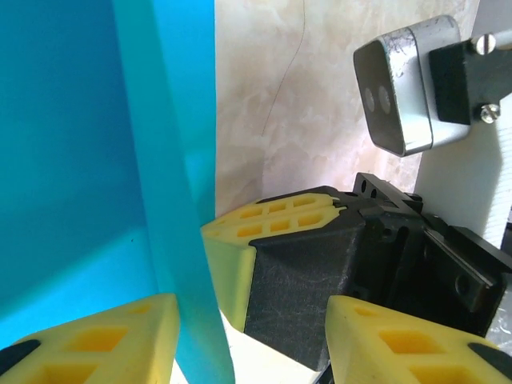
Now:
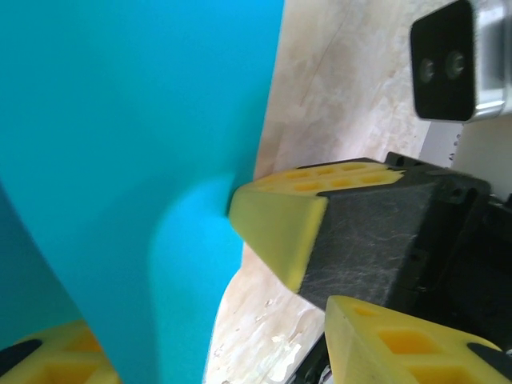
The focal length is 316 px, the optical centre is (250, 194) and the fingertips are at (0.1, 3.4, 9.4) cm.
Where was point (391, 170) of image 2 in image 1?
[334, 207]
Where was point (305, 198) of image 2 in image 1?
[237, 248]
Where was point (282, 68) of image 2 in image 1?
[229, 108]
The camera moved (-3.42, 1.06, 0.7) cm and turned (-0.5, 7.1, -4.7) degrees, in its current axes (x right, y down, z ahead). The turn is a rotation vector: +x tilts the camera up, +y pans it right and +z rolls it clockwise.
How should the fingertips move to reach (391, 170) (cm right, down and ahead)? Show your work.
Match in image 1: (334, 207)
Lens distortion: small
Corrected for the turn = (334, 207) rotated by (0.5, -7.1, 4.7) degrees = (292, 209)
Shift in x = 292 - 391 = -99 px
Pixels from centre = 292 - 250 = 42 px
Depth = (focal length * move right - pixels from centre * move ahead) / shift = (316 * (-3.42) - 42 * 0.7) / (-99) = (-1080.72 - 29.4) / (-99) = -1110.12 / (-99) = 11.2 cm
Right of the camera = (x - centre x) * depth / focal length = (391 - 250) * 11.2 / 316 = 5.0 cm
Down from the camera = (y - centre y) * depth / focal length = (170 - 194) * 11.2 / 316 = -0.9 cm
From the fingertips = (right, down, depth) - fingertips = (5.0, -0.9, 11.2) - (0.1, 3.4, 9.4) = (4.9, -4.3, 1.8) cm
Between the fingers? no
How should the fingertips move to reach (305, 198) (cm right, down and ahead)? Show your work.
Match in image 1: (237, 248)
Lens distortion: small
Corrected for the turn = (237, 248) rotated by (0.5, -7.1, 4.7) degrees = (193, 243)
Shift in x = 193 - 305 = -112 px
Pixels from centre = 193 - 250 = -57 px
Depth = (focal length * move right - pixels from centre * move ahead) / shift = (316 * (-3.42) - (-57) * 0.7) / (-112) = (-1080.72 - (-39.9)) / (-112) = -1040.82 / (-112) = 9.3 cm
Right of the camera = (x - centre x) * depth / focal length = (305 - 250) * 9.3 / 316 = 1.6 cm
Down from the camera = (y - centre y) * depth / focal length = (198 - 194) * 9.3 / 316 = 0.1 cm
From the fingertips = (right, down, depth) - fingertips = (1.6, 0.1, 9.3) - (0.1, 3.4, 9.4) = (1.5, -3.3, -0.1) cm
Between the fingers? no
